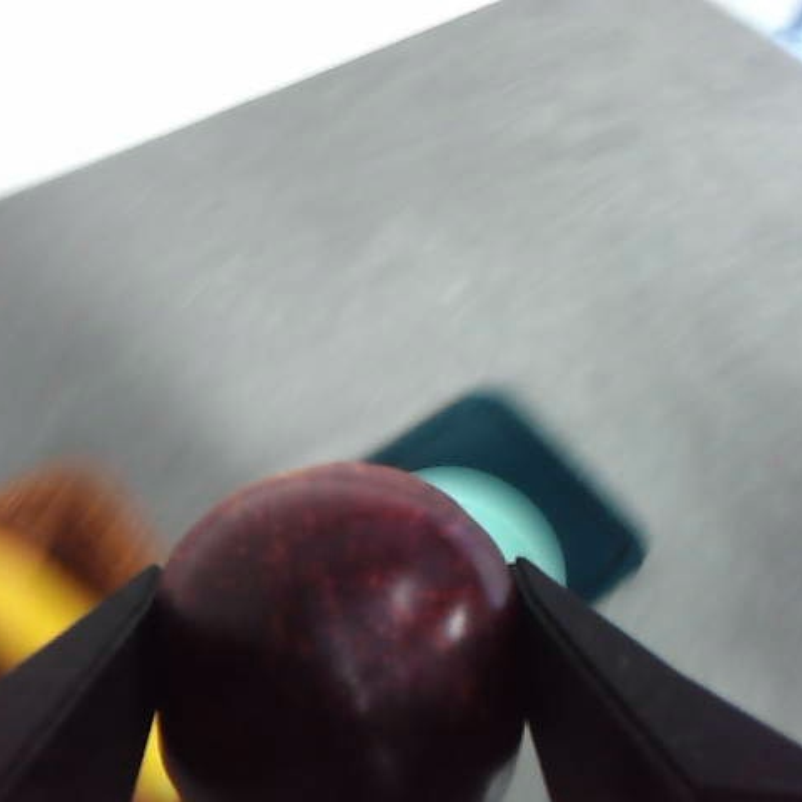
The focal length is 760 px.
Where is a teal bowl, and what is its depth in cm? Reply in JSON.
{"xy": [512, 510], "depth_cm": 51.2}
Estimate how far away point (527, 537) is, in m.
0.464
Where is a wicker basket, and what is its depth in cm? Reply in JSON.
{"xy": [71, 503], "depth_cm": 42.5}
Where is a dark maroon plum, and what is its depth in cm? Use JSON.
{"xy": [338, 642], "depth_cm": 9.2}
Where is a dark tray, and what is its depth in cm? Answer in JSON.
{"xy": [588, 520], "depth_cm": 51.3}
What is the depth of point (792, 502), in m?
0.540
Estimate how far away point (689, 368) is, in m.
0.593
